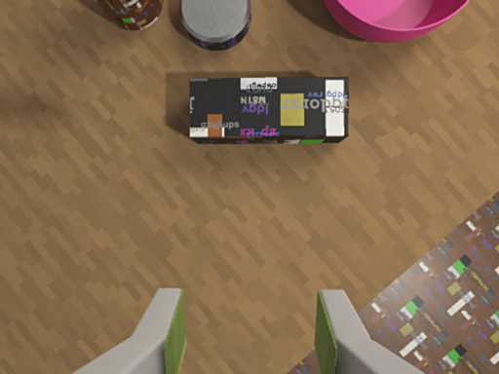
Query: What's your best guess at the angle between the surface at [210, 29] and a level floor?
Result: approximately 0 deg
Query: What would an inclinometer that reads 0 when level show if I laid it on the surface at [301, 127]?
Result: approximately 0 deg
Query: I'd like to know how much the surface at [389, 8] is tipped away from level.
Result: approximately 0 deg
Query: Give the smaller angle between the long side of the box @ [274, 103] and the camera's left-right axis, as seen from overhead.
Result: approximately 0 deg
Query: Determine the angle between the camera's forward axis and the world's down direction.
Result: approximately 2 deg
